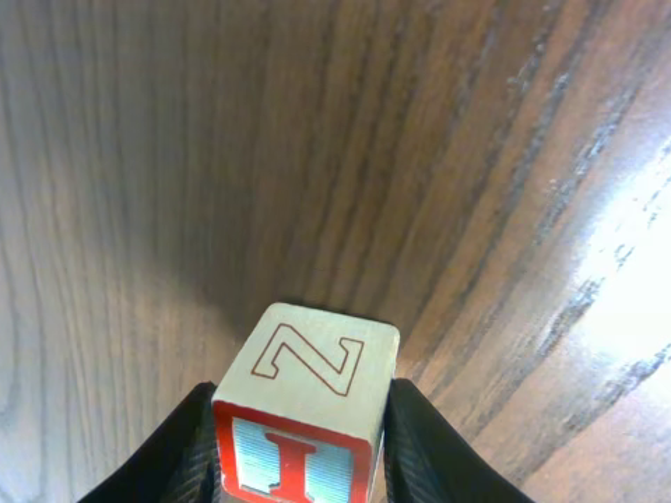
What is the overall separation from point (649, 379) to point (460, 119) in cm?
5.8

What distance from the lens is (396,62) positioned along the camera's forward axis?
0.074 meters

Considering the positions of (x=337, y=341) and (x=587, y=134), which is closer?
(x=587, y=134)

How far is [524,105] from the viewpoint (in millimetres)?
71

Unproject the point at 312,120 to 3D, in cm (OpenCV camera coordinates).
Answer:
(-0.4, -2.4, 8.2)

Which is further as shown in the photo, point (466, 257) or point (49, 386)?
point (49, 386)

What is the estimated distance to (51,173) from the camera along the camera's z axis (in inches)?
4.34

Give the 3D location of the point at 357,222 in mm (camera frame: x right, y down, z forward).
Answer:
(4, -6, 89)

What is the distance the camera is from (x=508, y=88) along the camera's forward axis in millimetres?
71

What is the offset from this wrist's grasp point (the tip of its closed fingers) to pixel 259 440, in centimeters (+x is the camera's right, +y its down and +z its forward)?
(-0.5, -0.1, -1.4)

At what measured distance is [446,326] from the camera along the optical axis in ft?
0.310

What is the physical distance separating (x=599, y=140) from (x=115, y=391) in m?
0.154

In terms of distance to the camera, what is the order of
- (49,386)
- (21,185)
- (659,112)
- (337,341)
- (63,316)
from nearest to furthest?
(659,112)
(337,341)
(21,185)
(63,316)
(49,386)

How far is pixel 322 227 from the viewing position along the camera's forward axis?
3.65 inches

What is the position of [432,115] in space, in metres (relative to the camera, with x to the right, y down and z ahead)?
(0.016, -0.022, 0.076)

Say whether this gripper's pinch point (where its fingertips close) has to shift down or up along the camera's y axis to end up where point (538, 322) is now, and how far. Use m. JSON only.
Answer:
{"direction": "up", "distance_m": 0.021}

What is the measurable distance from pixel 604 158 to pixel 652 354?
37mm

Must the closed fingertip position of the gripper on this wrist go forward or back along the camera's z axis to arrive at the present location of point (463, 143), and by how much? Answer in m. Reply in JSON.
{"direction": "back", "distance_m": 0.018}

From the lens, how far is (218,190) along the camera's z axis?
0.096m

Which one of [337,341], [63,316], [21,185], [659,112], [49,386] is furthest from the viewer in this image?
[49,386]

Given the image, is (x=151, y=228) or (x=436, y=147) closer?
(x=436, y=147)

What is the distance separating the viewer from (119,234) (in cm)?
11.2

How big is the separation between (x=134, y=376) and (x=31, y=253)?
4.9cm

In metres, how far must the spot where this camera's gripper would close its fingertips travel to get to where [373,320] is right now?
0.026

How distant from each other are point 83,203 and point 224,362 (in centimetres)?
5.6

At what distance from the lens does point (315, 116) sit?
3.22 inches
